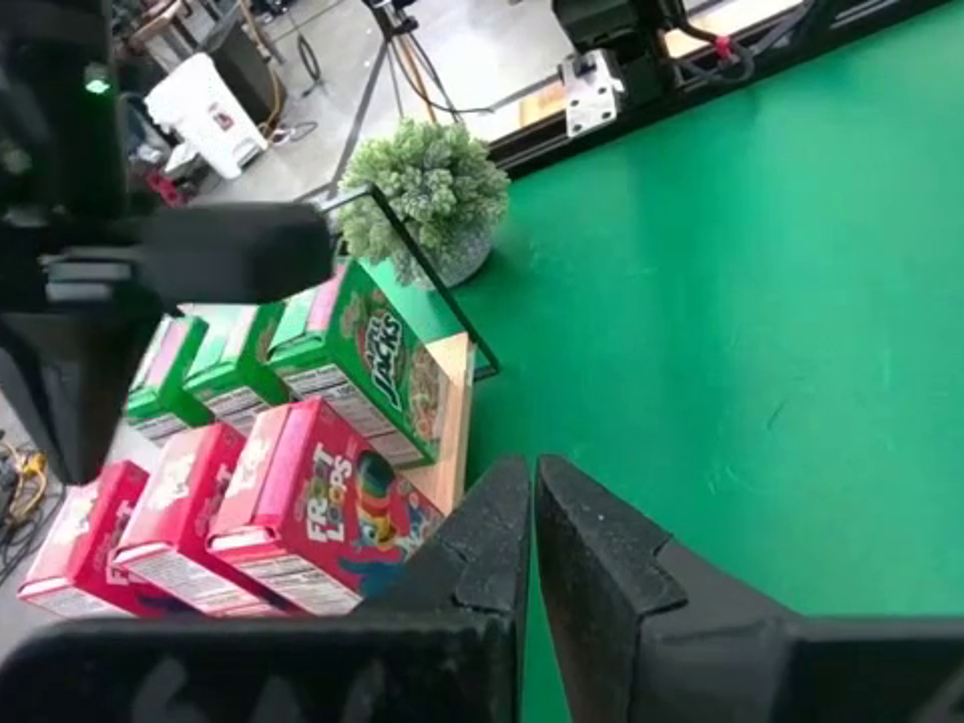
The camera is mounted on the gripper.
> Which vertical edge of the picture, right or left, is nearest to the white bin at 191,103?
left
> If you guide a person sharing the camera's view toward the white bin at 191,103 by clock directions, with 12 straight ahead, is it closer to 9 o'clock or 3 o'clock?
9 o'clock
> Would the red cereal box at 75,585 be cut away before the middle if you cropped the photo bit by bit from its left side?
yes
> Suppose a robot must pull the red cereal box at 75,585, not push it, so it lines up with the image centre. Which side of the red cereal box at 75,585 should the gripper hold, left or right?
right
